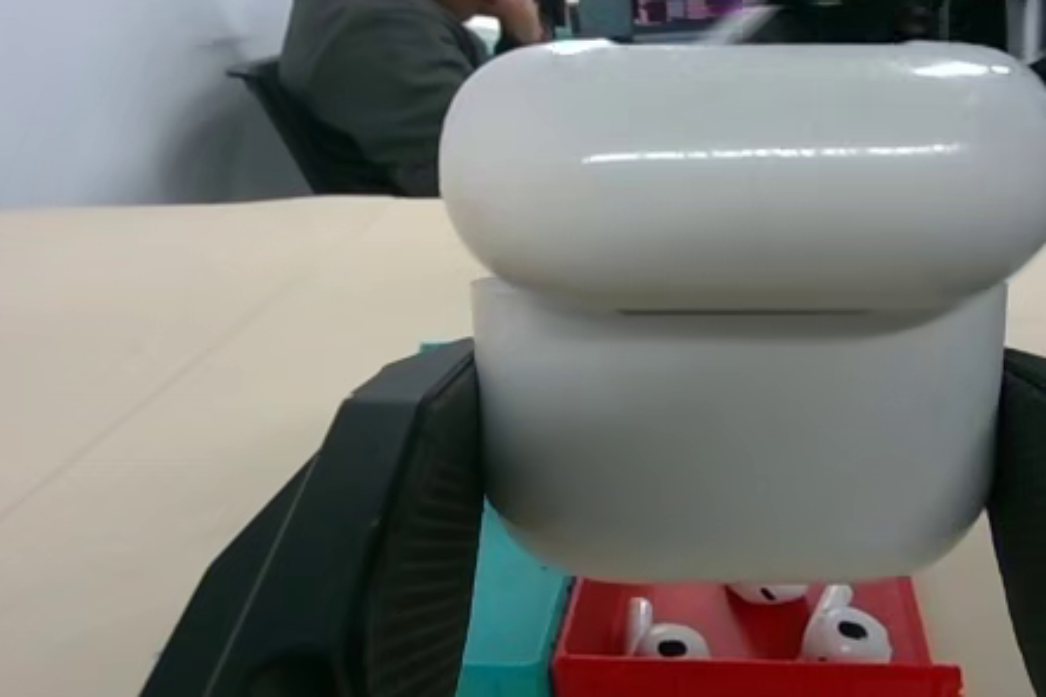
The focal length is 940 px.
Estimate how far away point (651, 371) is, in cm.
8.4
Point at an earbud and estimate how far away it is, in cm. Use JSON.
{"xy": [843, 631], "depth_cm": 21.3}
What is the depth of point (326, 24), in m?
0.988
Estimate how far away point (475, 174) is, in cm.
7.7
